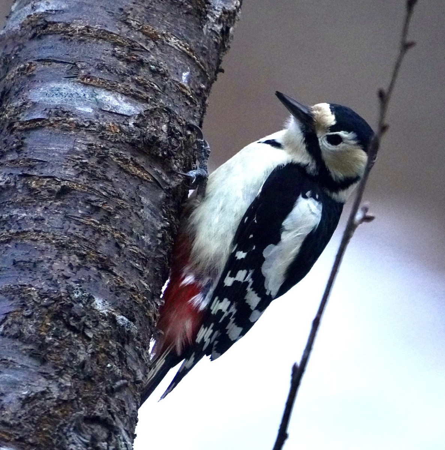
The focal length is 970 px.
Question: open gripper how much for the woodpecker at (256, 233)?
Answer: 7.1 cm

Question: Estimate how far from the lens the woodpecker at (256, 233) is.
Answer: 53.4 cm

